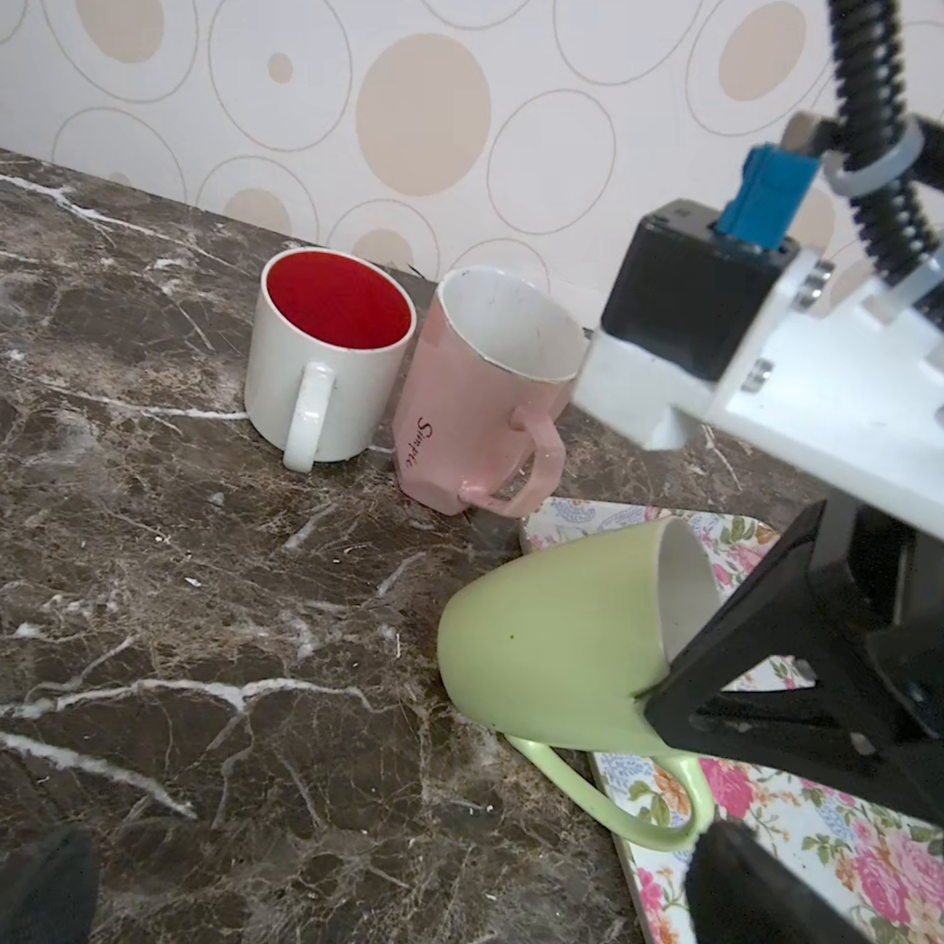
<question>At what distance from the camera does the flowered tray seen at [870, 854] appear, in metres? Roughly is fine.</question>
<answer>0.31 m.</answer>
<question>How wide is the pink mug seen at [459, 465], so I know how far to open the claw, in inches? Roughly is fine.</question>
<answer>3 in.</answer>
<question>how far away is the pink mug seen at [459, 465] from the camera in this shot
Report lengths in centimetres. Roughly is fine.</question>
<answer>31 cm.</answer>
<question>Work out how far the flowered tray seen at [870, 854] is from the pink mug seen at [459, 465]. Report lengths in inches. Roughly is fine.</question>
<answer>11 in.</answer>
